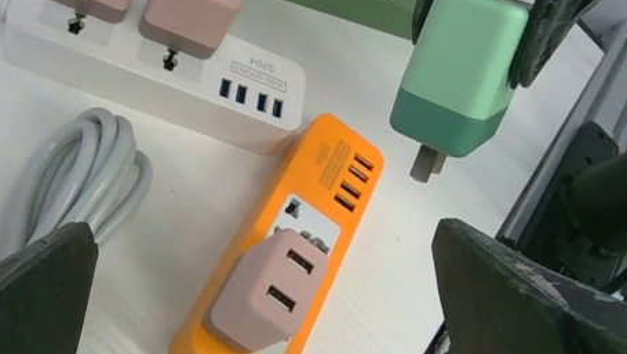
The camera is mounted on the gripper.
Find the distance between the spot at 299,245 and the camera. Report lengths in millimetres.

approximately 241 mm

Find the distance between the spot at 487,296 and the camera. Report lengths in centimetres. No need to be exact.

approximately 12 cm

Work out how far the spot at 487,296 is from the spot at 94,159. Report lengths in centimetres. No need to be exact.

approximately 19 cm

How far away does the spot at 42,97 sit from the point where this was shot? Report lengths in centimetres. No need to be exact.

approximately 29 cm

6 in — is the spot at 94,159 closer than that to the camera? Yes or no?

no

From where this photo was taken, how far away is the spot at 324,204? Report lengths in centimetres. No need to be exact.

approximately 31 cm

